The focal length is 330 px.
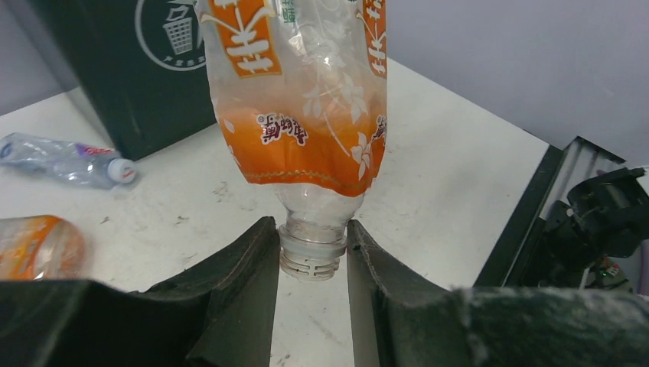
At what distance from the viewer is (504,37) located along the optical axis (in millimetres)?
638

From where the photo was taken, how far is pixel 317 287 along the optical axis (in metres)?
0.412

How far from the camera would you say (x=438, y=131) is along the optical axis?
2.051 ft

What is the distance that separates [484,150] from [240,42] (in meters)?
0.602

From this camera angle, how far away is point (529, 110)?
2.236 feet

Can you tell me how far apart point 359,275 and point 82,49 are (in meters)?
0.391

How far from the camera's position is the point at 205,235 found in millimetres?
435

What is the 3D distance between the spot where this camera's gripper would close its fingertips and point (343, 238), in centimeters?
2.0

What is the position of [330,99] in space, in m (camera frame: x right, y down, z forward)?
(0.002, -0.028, 0.105)

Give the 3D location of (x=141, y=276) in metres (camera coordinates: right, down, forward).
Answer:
(-0.217, 0.106, 0.392)

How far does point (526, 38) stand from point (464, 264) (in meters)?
0.457

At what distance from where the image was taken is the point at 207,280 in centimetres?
7.8

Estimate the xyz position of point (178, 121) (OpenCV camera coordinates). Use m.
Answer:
(-0.216, -0.098, 0.494)

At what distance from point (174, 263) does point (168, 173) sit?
0.146m

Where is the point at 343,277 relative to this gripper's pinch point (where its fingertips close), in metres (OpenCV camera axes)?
(0.031, 0.099, 0.275)

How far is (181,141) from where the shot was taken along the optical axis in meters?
0.528

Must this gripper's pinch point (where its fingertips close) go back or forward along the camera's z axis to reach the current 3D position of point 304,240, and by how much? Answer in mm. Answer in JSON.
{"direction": "back", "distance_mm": 21}

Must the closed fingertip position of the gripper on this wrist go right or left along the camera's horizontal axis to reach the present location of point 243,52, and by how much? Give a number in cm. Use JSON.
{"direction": "left", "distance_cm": 2.0}

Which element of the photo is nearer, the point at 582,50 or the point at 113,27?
the point at 113,27

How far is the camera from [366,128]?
0.111 meters

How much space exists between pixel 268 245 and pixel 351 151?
44 millimetres

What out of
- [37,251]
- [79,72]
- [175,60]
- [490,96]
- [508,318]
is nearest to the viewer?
[508,318]

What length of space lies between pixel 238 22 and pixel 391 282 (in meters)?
0.088

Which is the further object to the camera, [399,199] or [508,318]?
[399,199]

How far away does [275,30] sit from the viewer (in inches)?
3.93

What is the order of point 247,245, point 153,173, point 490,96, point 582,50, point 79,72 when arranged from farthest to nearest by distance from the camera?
point 490,96
point 582,50
point 153,173
point 79,72
point 247,245

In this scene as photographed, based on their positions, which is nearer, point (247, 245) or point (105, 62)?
point (247, 245)
